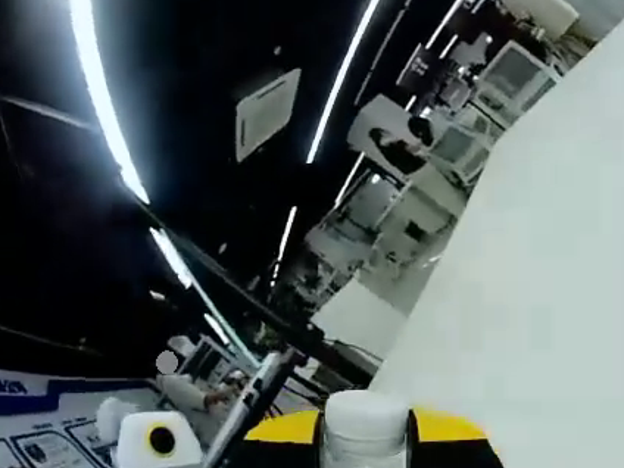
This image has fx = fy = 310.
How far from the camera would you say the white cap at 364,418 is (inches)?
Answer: I'd say 3.8 in.
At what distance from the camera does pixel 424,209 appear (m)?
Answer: Approximately 3.998 m.
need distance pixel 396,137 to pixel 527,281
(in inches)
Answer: Roughly 126.3 in.
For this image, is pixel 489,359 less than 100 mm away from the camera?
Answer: no
